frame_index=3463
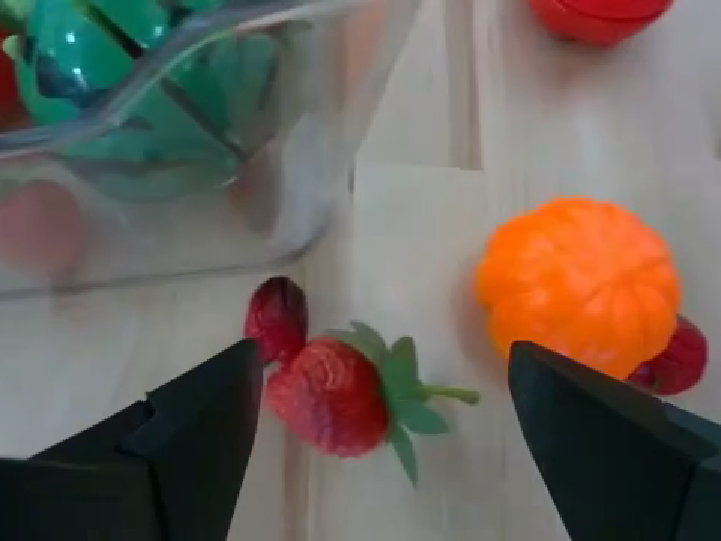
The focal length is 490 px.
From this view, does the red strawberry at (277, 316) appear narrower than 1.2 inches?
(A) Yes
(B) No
A
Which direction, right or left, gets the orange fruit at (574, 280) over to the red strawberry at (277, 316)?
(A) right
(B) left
B
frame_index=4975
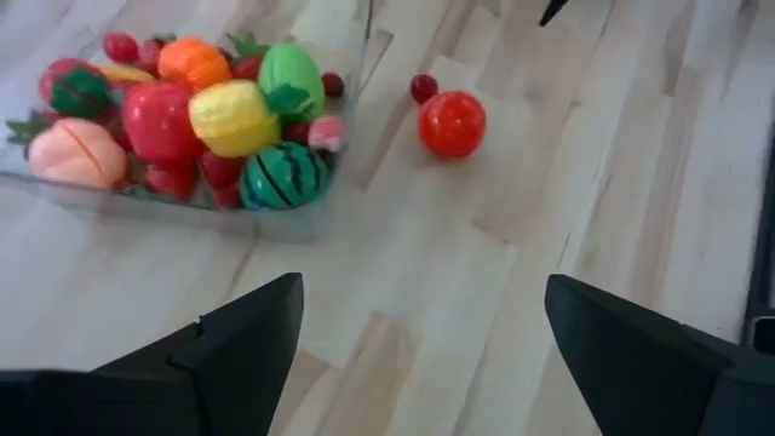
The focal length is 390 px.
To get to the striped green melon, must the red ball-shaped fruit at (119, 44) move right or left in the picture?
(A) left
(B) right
B
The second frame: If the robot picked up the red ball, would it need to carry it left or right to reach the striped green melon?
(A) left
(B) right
A
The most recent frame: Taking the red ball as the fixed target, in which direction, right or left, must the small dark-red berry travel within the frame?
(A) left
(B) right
B
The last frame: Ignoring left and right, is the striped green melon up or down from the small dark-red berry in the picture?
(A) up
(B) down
B
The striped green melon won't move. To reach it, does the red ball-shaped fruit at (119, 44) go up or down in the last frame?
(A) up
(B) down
B
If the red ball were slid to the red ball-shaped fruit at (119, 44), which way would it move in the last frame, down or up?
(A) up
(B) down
A
